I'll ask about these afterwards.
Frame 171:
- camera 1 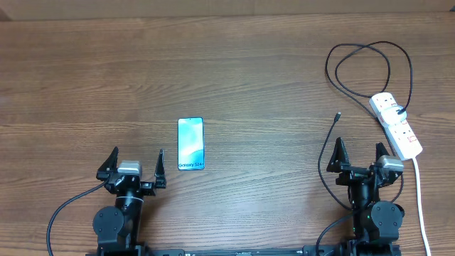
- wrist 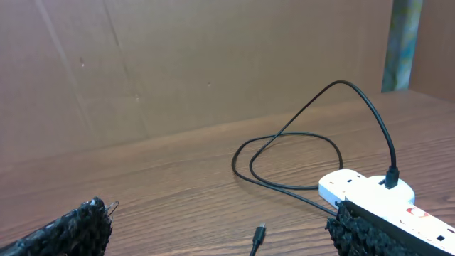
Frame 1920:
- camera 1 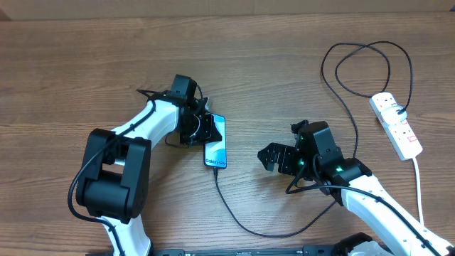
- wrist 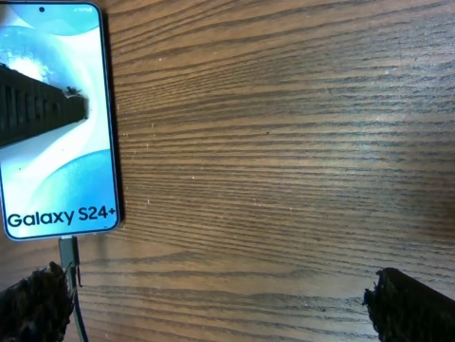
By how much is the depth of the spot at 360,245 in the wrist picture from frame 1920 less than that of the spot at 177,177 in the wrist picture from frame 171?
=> 30.7 cm
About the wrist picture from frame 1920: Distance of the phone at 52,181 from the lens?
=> 21.4 cm
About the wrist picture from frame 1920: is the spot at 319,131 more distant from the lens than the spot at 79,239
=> no
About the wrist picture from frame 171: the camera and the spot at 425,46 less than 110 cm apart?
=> yes
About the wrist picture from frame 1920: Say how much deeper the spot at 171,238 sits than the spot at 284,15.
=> 5.1 cm
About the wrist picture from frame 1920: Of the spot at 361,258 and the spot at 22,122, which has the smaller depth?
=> the spot at 361,258
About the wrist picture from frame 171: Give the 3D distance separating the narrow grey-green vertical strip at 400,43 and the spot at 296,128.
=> 40.0 cm
